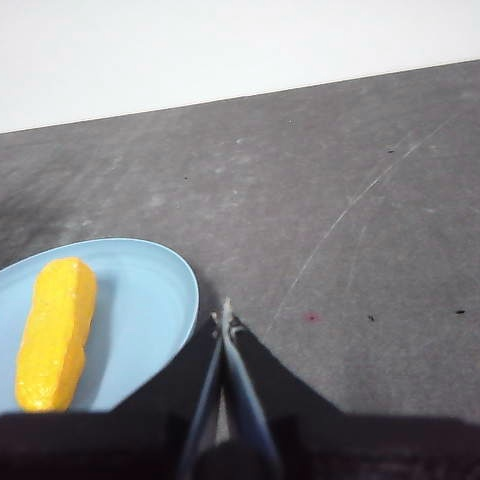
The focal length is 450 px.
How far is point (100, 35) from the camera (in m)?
0.706
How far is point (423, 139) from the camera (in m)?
0.479
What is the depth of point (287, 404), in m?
0.081
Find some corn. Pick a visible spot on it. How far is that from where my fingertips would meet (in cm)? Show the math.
Where the fingertips would meet: at (223, 325), depth ≈ 13.4 cm
Corn: at (50, 360), depth ≈ 25.5 cm
Ahead = object depth - fingertip depth = 25.5 - 13.4 = 12.1 cm
Right of the fingertips ≈ -9.8 cm
Down from the fingertips ≈ 4.3 cm
Total distance = √(ahead² + right² + down²) = √(12.1² + (-9.8)² + 4.3²) = 16.2 cm
